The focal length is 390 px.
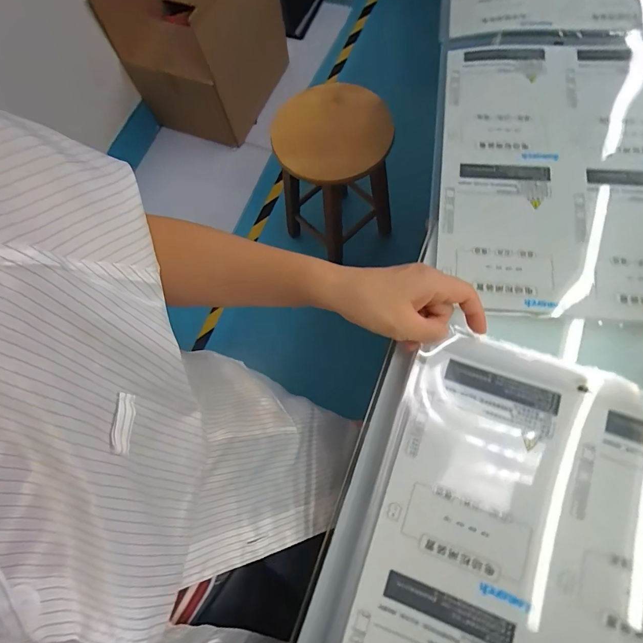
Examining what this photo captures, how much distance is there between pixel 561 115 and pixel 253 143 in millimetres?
1416

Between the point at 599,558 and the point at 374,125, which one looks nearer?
the point at 599,558

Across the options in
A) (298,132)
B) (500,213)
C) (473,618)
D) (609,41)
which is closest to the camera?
(473,618)

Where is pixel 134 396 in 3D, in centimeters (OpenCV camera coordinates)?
(-10.8, 4.4, 22.3)

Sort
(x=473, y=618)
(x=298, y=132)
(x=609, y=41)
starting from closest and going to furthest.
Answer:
(x=473, y=618)
(x=609, y=41)
(x=298, y=132)

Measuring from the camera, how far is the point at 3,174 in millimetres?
172

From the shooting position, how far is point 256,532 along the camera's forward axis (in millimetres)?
347

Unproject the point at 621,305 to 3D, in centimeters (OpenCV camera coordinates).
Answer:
(29.2, -1.5, 37.7)

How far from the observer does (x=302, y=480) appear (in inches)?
15.99

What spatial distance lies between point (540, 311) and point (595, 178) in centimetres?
17.4

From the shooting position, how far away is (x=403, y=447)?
33.4 cm

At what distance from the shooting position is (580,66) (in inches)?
19.06

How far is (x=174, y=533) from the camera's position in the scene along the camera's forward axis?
248mm

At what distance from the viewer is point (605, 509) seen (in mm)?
307

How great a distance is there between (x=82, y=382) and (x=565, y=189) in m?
0.484

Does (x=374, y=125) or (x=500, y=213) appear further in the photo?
(x=374, y=125)

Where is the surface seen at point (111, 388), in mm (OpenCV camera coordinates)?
(-114, 37, 208)

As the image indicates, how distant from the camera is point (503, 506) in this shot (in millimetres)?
312

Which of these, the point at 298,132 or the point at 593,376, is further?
the point at 298,132

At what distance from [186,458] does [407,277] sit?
0.214 meters

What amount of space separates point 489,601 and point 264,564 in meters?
0.323

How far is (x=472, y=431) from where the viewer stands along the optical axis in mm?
335

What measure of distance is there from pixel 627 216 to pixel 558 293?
123 mm
